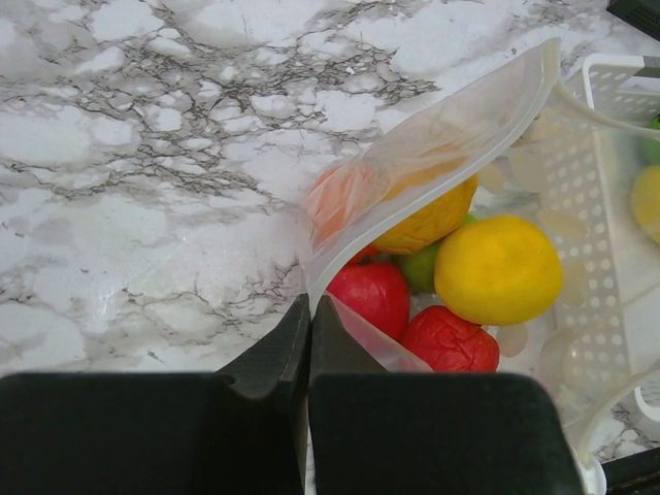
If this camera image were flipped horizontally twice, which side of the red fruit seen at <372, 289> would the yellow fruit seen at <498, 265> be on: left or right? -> right
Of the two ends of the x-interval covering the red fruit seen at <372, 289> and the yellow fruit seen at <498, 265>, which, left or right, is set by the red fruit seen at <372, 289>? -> left
